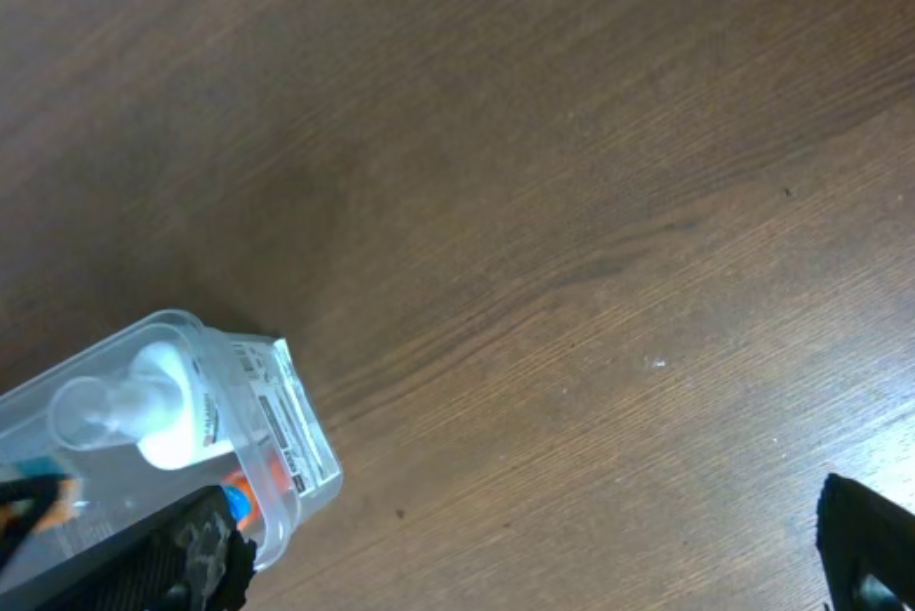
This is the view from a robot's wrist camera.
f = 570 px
viewer distance to the container at pixel (277, 470) ... 28.2 centimetres.
the container at pixel (277, 470) lateral side ... Left.
